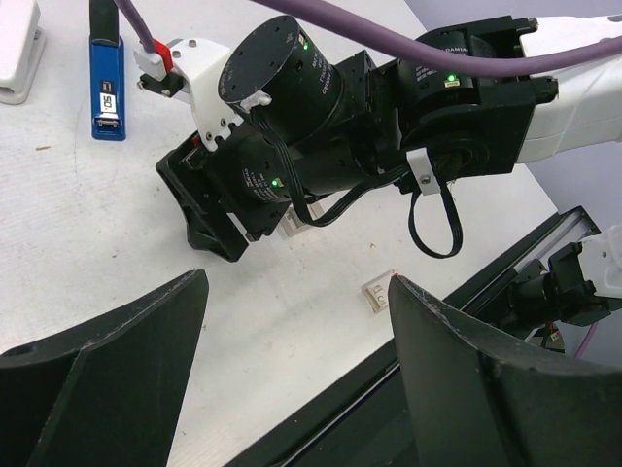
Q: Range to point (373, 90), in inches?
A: 8.3
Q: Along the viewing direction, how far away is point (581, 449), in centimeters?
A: 4.8
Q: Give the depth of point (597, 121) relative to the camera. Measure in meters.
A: 0.192
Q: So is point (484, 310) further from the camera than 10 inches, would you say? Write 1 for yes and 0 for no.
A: 1
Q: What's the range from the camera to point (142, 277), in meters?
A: 0.361
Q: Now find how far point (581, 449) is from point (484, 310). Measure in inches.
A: 20.0
